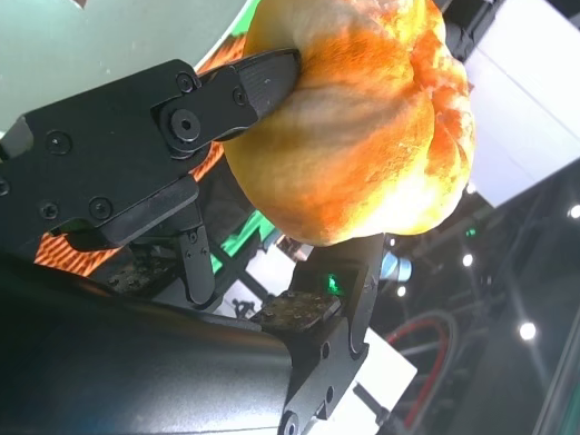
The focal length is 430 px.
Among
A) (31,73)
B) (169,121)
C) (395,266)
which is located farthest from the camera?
(395,266)

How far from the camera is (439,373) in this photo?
13.620 feet

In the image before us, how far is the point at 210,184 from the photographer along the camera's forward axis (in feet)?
3.175

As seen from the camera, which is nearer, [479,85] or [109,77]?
[109,77]

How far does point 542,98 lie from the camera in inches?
81.82

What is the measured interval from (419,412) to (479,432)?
35.01 inches

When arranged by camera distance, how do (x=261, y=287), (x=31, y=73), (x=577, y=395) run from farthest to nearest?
(x=577, y=395)
(x=261, y=287)
(x=31, y=73)

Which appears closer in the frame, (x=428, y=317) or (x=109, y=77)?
(x=109, y=77)

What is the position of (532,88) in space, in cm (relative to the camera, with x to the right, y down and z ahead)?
(117.2, -62.3, 207.0)

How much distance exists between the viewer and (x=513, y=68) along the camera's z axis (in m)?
2.063

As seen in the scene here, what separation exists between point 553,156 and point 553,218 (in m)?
2.389

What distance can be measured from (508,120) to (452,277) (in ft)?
10.428

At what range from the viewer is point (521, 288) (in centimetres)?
393.8

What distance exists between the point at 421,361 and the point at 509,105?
3.181 metres

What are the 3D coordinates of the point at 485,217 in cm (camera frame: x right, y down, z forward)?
(228.1, 0.1, 497.6)

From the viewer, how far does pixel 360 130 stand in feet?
0.319

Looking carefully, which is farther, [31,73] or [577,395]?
[577,395]

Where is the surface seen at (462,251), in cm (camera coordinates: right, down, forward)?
(206.8, 41.5, 512.1)

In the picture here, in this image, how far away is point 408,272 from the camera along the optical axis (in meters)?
1.322

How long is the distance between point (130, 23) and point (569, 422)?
333.7cm

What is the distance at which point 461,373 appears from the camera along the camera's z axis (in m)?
3.871

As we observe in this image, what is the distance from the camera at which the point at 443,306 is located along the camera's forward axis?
4.903 m

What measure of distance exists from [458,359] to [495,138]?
2.518 metres
